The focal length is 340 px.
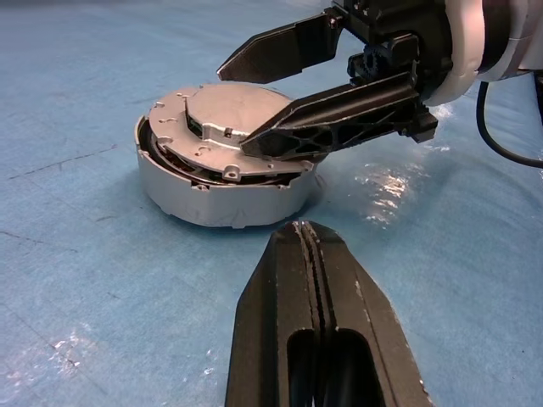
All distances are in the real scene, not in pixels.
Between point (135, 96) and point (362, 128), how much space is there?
0.651 ft

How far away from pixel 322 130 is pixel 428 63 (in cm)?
5.0

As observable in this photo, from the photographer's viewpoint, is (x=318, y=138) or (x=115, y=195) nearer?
(x=318, y=138)

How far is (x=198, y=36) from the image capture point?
0.412m

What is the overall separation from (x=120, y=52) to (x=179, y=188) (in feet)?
0.861

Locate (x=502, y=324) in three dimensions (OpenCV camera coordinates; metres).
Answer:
(0.100, 0.051, 0.143)

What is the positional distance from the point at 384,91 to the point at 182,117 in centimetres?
9.0

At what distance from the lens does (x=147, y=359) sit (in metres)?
0.109

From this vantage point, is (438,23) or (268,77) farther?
(268,77)

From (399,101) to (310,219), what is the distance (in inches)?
2.93

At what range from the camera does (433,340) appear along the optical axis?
132 mm

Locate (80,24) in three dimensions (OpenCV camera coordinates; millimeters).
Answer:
(-220, -211, 381)

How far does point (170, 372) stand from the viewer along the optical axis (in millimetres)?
106

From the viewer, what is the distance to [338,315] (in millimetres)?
61

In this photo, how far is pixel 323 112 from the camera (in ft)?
0.415

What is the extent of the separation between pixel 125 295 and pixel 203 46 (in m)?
0.337

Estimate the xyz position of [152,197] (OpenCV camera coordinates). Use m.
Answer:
(-0.055, -0.004, 0.154)

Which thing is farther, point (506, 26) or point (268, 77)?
point (268, 77)

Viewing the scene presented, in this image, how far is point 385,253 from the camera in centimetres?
16.6

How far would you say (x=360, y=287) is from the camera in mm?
69

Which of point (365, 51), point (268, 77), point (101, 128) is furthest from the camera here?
point (101, 128)

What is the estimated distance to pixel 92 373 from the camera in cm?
10.3

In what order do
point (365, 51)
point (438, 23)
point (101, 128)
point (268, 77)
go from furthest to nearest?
1. point (101, 128)
2. point (268, 77)
3. point (365, 51)
4. point (438, 23)
